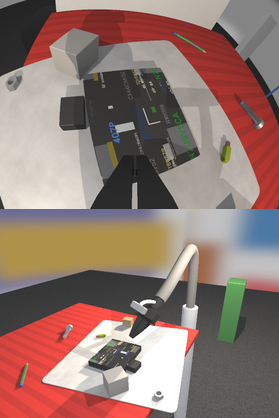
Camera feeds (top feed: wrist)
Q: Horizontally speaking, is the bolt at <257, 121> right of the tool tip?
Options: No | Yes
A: Yes
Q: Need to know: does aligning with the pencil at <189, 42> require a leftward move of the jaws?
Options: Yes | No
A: No
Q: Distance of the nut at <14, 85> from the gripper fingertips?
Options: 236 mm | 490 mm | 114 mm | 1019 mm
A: 236 mm
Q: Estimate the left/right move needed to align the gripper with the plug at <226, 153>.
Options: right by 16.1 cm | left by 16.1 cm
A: right by 16.1 cm
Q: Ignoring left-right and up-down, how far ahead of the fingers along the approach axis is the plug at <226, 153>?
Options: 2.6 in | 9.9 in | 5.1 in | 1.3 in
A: 2.6 in
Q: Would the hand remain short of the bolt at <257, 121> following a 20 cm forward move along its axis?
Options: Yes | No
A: No
